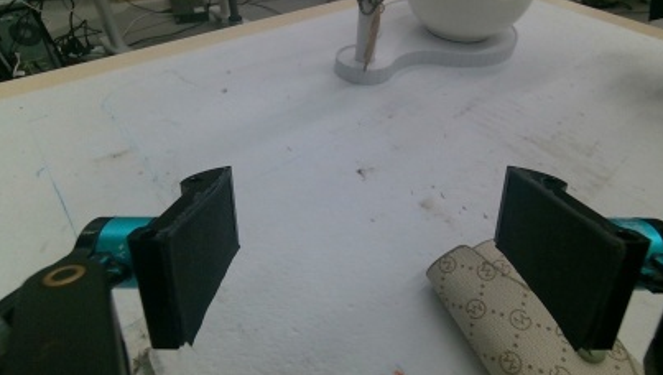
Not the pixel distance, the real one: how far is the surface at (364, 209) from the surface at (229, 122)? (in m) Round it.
0.14 m

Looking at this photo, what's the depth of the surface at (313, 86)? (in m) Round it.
0.33 m

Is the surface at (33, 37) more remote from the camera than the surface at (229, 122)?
yes

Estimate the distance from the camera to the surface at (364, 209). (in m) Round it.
0.23 m

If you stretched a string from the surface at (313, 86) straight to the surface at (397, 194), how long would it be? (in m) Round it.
0.15 m

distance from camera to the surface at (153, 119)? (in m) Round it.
0.29 m

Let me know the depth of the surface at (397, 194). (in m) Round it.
0.24 m

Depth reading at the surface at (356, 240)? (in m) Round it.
0.21 m

